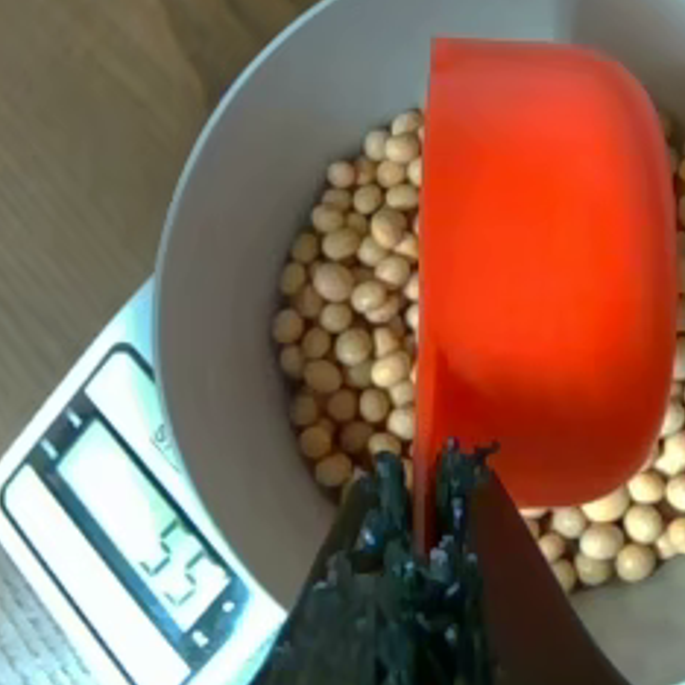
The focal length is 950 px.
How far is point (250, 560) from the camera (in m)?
0.147
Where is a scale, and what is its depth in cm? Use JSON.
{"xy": [156, 604], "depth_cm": 21.8}
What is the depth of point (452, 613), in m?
0.073
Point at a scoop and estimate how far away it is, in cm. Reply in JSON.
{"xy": [545, 197], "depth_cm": 10.6}
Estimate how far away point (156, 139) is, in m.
0.264
